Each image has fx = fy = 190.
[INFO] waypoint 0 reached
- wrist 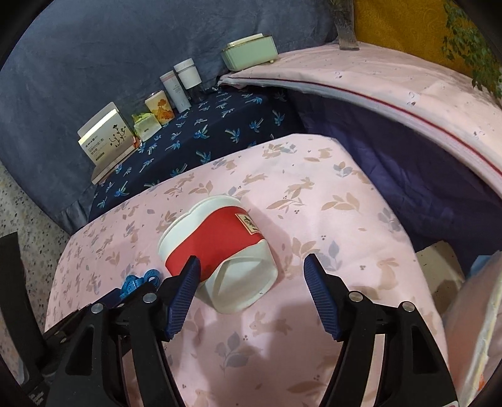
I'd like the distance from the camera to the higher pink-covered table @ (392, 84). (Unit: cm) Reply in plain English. Maybe 19.5cm.
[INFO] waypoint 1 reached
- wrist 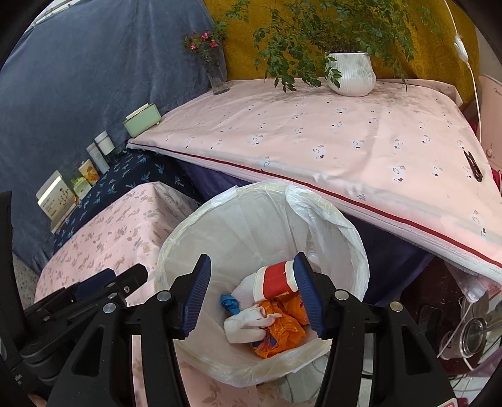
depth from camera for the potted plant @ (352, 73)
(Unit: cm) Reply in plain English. The potted plant @ (352, 73) sits about 37.5cm away.
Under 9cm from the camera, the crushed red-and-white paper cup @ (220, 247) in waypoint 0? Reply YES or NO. NO
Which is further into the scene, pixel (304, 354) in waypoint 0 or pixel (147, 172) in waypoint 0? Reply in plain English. The more distant is pixel (147, 172) in waypoint 0.
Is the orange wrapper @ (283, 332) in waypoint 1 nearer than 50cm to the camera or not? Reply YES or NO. YES
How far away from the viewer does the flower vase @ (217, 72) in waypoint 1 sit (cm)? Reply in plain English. Around 87.5cm.
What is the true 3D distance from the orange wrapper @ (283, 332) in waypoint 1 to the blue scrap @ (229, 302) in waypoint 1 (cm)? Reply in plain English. It's about 12.0cm.
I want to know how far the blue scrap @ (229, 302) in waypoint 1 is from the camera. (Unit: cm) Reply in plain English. That's 33.7cm.
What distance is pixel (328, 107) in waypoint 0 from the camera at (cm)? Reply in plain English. Its depth is about 47.1cm.
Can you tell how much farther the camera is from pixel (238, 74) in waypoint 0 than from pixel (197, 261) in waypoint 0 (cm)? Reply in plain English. Something like 43.9cm.
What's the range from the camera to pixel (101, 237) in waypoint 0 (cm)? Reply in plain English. It's roughly 26.3cm from the lens.
